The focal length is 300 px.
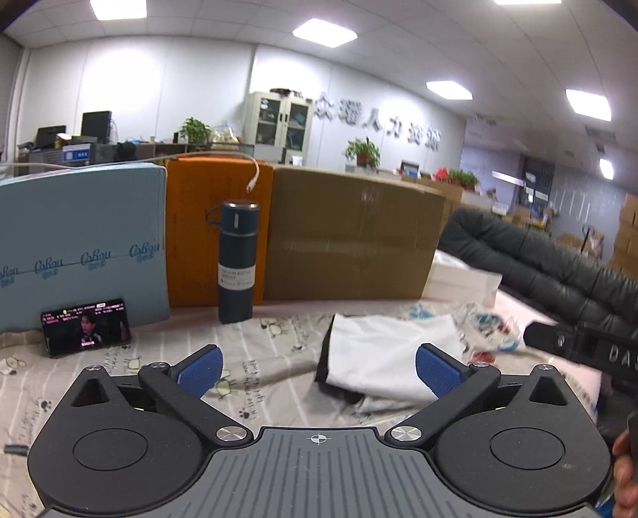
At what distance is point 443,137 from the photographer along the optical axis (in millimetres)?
5003

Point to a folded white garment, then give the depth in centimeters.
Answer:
[382, 354], 44.2 centimeters

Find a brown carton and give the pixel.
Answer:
(351, 238)

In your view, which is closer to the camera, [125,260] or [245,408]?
[245,408]

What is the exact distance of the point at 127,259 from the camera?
40.7cm

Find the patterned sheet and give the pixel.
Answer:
[255, 358]

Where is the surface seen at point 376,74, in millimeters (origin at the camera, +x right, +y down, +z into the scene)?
(872, -3149, 3859)

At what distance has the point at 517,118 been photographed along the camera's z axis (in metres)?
3.712

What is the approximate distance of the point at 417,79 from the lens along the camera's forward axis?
368.6 centimetres

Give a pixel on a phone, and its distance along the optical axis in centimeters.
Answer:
[85,332], 36.1 centimeters

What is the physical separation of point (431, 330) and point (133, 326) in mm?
531

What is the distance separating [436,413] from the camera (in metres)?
0.068

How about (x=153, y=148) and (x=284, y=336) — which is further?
(x=153, y=148)

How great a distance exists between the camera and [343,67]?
3.716 metres

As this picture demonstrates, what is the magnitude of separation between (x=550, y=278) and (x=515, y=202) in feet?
19.484

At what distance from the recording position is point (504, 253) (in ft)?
5.387

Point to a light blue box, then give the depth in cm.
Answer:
[80, 243], 34.2 cm

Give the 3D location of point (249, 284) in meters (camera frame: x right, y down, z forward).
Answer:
(-0.121, 0.016, 0.498)

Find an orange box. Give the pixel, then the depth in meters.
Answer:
(199, 235), 0.510 meters

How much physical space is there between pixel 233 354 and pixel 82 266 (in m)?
0.284

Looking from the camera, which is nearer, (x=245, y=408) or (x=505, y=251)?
(x=245, y=408)

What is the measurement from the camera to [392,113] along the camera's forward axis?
14.336 ft

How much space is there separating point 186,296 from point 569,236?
6861mm
